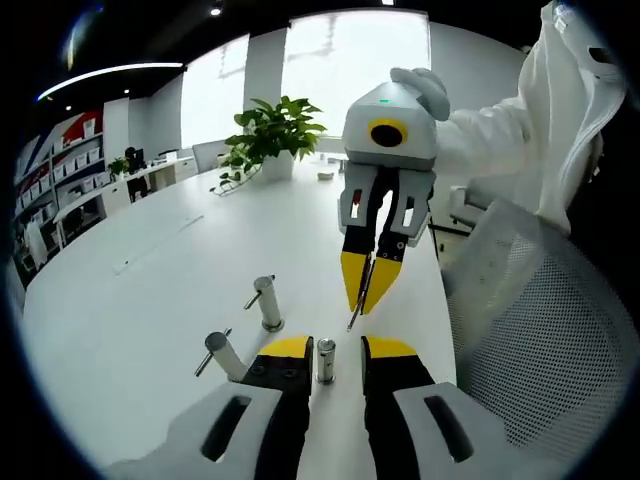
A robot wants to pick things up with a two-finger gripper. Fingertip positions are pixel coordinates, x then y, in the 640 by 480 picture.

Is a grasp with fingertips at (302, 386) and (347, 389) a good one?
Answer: No

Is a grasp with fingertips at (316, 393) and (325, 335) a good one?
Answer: Yes

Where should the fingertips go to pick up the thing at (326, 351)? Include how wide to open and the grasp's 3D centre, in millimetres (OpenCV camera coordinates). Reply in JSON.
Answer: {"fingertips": [[305, 362], [347, 364]], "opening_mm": 35, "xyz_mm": [-6, 100, 156]}

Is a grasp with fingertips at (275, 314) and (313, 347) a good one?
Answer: No

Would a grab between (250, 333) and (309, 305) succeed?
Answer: No

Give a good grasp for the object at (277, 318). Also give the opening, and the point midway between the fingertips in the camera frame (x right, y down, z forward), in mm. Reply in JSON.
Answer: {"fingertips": [[242, 300], [292, 313]], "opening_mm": 60, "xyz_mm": [-70, 66, 206]}

